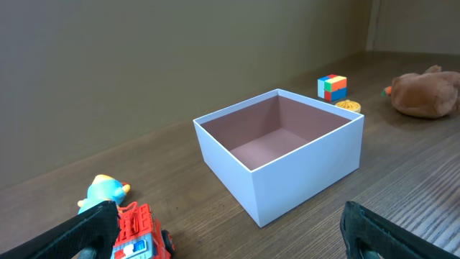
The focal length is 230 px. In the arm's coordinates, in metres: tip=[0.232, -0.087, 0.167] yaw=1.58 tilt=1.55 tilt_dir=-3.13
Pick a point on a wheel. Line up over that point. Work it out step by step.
Wheel: pixel (167, 237)
Where the gripper would land: below the image
Offset right in the image ≈ -0.103 m
Offset up in the image ≈ 0.116 m
Image right, in the arm's axes = (cos(yaw), sin(yaw)) = (cos(1.58), sin(1.58)) = (-0.009, 1.000)
Image up, in the arm's axes = (-sin(yaw), cos(yaw)) = (-1.000, -0.009)
Move = offset right * image right + offset up * image up = -0.103 * (-0.009, 1.000) + 0.116 * (-1.000, -0.009) = (-0.115, -0.104) m
Goal = tip + move = (0.232, -0.087) + (-0.115, -0.104) = (0.117, -0.191) m
Length of the move = sqrt((-0.115)^2 + (-0.104)^2) = 0.155 m
Lined up already (within 0.02 m)? 0.155 >= 0.02, so no
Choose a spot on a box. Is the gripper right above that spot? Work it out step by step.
Box: pixel (280, 140)
Where the gripper would land: below the image
Offset right in the image ≈ 0.069 m
Offset up in the image ≈ 0.335 m
Image right, in the arm's axes = (cos(yaw), sin(yaw)) = (cos(1.58), sin(1.58)) = (-0.009, 1.000)
Image up, in the arm's axes = (-sin(yaw), cos(yaw)) = (-1.000, -0.009)
Move = offset right * image right + offset up * image up = 0.069 * (-0.009, 1.000) + 0.335 * (-1.000, -0.009) = (-0.336, 0.066) m
Goal = tip + move = (0.232, -0.087) + (-0.336, 0.066) = (-0.104, -0.021) m
Length of the move = sqrt((-0.336)^2 + 0.066^2) = 0.342 m
Lined up (within 0.02 m)? 0.342 >= 0.02, so no
